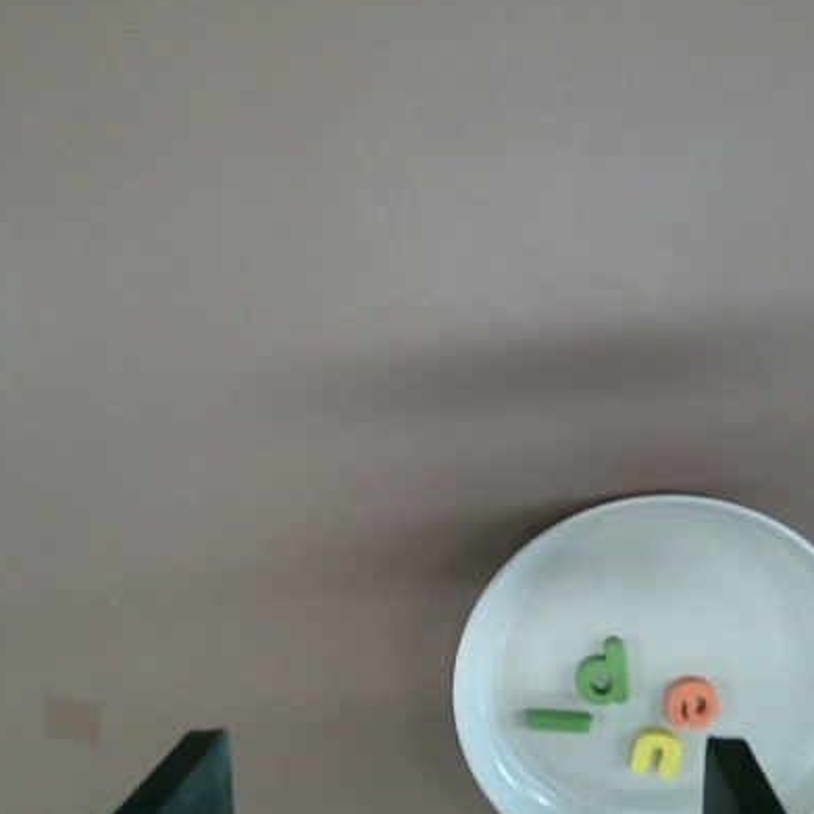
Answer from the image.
Where is the letters at (615, 671) left-right relative to the gripper fingers, and how far? In cm, please. Just the number. Use signs: + is right.
Answer: 5.6
If the gripper moves 50 cm in the direction it points, is it still short of the letters at (615, 671), or not?
Answer: nope
